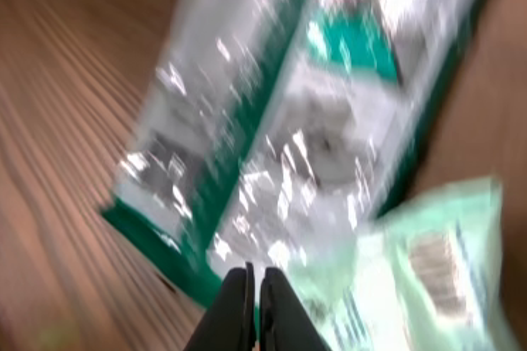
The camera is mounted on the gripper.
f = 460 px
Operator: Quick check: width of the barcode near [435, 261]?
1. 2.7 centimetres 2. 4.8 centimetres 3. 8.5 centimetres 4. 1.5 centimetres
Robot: 4.
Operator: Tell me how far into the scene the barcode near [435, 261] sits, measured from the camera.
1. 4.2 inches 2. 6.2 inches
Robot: 2.
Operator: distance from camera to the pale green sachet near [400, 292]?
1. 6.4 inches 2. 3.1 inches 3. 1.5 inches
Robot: 1.
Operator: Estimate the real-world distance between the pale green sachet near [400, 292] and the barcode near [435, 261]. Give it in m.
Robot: 0.018 metres
